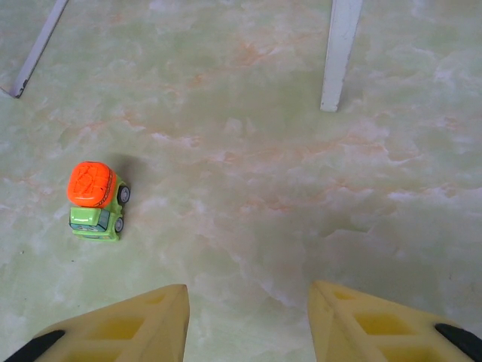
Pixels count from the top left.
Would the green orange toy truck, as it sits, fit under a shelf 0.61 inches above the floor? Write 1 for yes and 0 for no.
0

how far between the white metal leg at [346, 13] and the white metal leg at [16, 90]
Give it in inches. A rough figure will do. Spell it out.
eleven inches

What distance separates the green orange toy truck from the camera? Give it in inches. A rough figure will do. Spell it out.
seven inches

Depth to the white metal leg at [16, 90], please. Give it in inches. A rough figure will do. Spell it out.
eleven inches

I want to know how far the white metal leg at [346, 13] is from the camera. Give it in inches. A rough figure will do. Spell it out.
five inches

